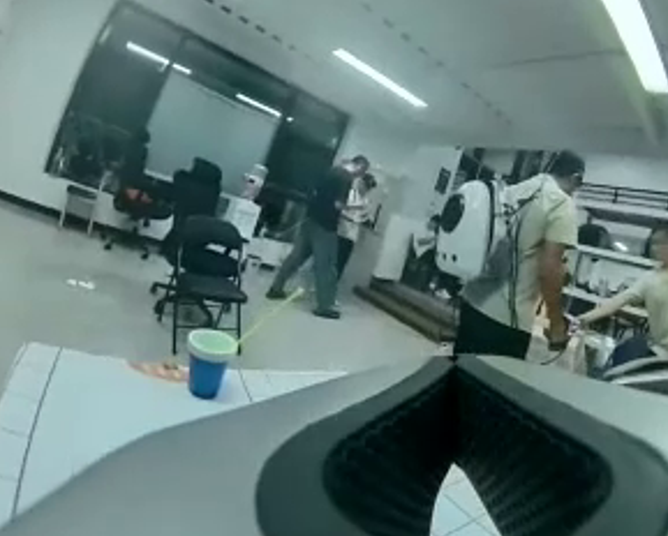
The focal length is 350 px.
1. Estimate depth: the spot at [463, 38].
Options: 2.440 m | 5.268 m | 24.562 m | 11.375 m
2.440 m
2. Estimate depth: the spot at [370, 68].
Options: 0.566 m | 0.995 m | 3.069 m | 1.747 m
3.069 m
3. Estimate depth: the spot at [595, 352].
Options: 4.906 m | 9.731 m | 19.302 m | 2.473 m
2.473 m
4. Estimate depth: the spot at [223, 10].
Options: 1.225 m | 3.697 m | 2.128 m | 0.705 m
3.697 m
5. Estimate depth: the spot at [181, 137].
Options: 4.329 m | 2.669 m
4.329 m
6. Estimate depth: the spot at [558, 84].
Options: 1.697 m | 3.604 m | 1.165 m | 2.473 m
2.473 m
